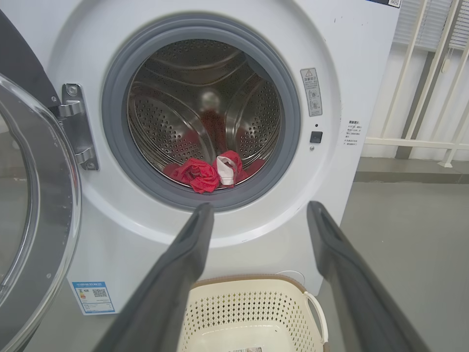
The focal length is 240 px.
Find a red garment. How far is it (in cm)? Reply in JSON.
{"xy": [195, 174], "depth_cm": 55.6}
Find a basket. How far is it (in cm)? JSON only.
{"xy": [249, 316], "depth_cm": 61.1}
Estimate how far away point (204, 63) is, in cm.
67.5
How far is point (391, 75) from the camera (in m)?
1.439
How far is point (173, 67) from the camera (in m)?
0.681
